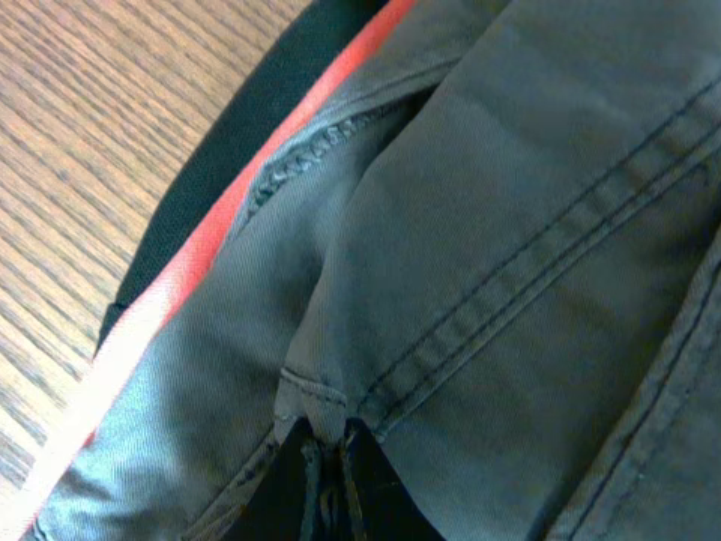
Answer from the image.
the surface at (202, 370) depth estimate - 11 centimeters.
distance the surface at (29, 268) to the surface at (156, 42) - 7 centimeters.
the surface at (278, 265) → the surface at (137, 424) length - 5 centimeters.
3D distance between the surface at (152, 196) and the surface at (202, 370) - 5 centimeters.
